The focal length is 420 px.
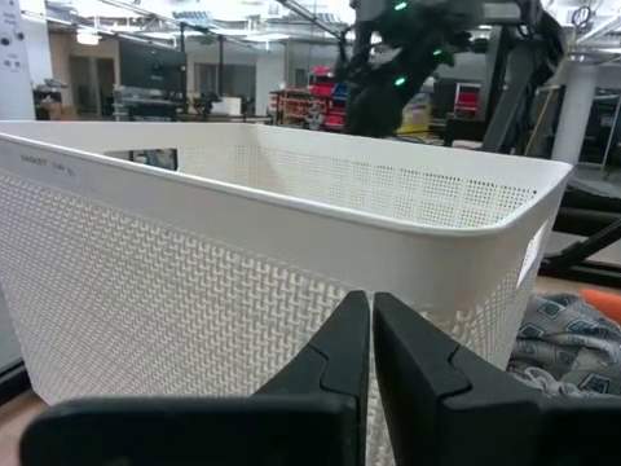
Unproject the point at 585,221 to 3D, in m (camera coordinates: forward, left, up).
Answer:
(0.821, -0.562, 0.023)

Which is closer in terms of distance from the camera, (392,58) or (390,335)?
(390,335)

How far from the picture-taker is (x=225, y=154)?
41.9 cm

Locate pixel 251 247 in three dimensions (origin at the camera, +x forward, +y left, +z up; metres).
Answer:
(0.147, 0.020, -0.005)

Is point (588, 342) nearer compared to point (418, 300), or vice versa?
point (418, 300)

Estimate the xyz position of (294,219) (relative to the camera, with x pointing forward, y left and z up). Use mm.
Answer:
(133, 5, 4)

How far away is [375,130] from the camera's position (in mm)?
526

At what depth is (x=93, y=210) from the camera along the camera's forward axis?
200 mm

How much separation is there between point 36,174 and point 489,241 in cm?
21.6

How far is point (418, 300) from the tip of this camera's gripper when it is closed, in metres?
0.02

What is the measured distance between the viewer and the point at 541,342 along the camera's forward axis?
0.42 metres

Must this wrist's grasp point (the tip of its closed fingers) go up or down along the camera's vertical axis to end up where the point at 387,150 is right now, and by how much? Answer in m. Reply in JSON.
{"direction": "up", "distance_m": 0.091}

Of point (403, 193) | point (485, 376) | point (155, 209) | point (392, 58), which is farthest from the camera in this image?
point (392, 58)

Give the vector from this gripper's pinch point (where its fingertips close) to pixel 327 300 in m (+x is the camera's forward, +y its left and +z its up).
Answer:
(0.025, 0.010, -0.002)

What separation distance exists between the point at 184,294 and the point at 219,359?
1.20 inches

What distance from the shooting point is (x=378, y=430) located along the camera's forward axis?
0.14 m

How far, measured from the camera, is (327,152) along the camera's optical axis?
1.292ft

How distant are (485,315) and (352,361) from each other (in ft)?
0.29

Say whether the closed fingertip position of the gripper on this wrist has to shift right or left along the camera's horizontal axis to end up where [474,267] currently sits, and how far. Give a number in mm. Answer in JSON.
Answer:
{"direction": "right", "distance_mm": 31}

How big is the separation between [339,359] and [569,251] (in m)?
0.83

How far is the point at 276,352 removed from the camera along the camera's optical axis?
152 mm

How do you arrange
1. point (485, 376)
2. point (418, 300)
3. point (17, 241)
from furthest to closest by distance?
1. point (17, 241)
2. point (418, 300)
3. point (485, 376)

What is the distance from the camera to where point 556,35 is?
0.68 meters

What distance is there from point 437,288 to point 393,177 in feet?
0.84

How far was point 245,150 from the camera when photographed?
435 mm

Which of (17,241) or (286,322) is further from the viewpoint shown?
(17,241)

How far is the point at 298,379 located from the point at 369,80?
0.53 m
